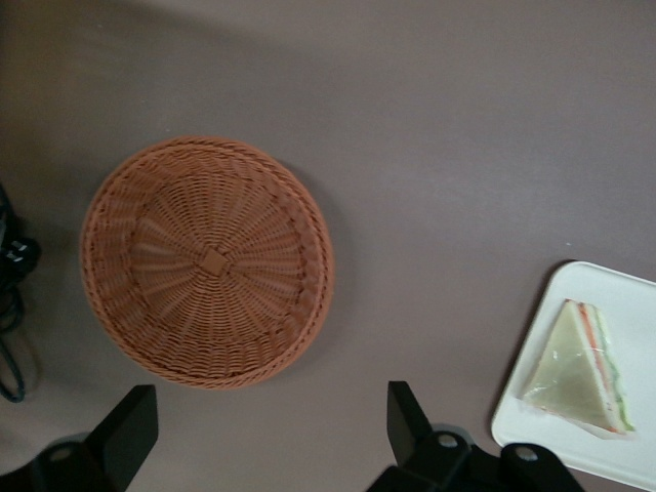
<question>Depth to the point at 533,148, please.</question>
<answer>46.5 cm</answer>
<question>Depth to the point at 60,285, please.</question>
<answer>51.9 cm</answer>
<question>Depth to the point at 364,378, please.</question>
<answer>52.3 cm</answer>
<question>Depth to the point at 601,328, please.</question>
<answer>47.9 cm</answer>
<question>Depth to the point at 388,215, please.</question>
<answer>48.5 cm</answer>
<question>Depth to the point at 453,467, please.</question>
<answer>9.4 cm</answer>
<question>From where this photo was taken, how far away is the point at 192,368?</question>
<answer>48.3 cm</answer>
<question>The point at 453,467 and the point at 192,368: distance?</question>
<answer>44.6 cm</answer>
